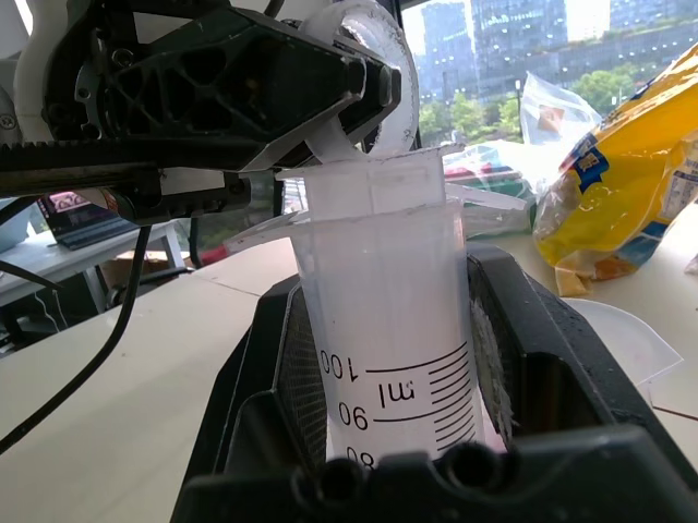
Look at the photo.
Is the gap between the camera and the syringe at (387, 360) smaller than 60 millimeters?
no
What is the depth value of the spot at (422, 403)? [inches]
3.2 inches
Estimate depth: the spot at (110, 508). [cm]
24.6 centimeters
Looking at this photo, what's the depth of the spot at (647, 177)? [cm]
32.8 centimeters
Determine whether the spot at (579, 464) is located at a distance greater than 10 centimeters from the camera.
no
